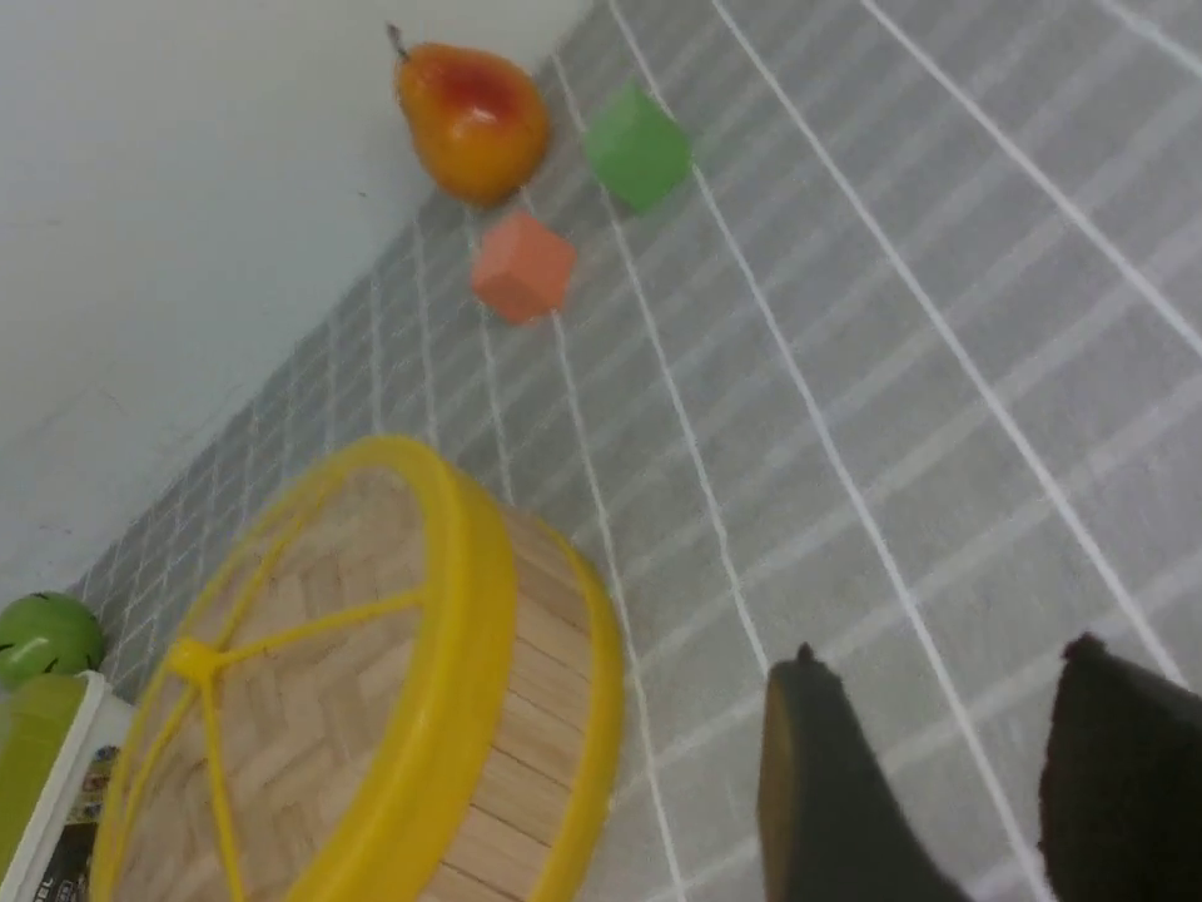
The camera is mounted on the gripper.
What's the orange cube at (x=523, y=258)'s width?
A) 2.1 inches
B) 0.6 inches
C) 1.1 inches
=> A) 2.1 inches
For this image, determine the depth of the orange cube at (x=523, y=258).
A) 22.2 inches
B) 45.4 inches
=> A) 22.2 inches
